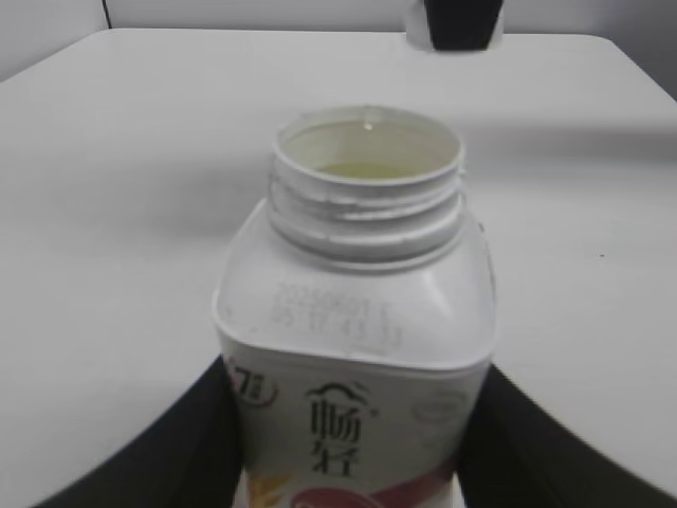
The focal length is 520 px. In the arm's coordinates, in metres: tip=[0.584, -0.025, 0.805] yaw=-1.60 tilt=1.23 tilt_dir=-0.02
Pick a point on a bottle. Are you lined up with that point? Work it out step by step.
Bottle: at (354, 350)
Going straight down, the gripper lands at: (357, 506)
Offset right in the picture ≈ 0.002 m
Offset up in the picture ≈ -0.015 m (measured in the arm's xy plane; from this camera angle, the point appears above the landing spot)
Picture right, in the arm's axes = (cos(yaw), sin(yaw)) = (cos(-1.60), sin(-1.60)) = (-0.029, -1.000)
Picture up, in the arm's axes = (-sin(yaw), cos(yaw)) = (1.000, -0.029)
Move = offset right · picture right + offset up · picture up = 0.002 · (-0.029, -1.000) + (-0.015) · (1.000, -0.029) = (-0.015, -0.002) m
Goal = tip + move = (0.584, -0.025) + (-0.015, -0.002) = (0.569, -0.027) m
Distance to move = √((-0.015)² + (-0.002)²) = 0.015 m
Lined up (within 0.02 m)? 0.015 < 0.02, so yes
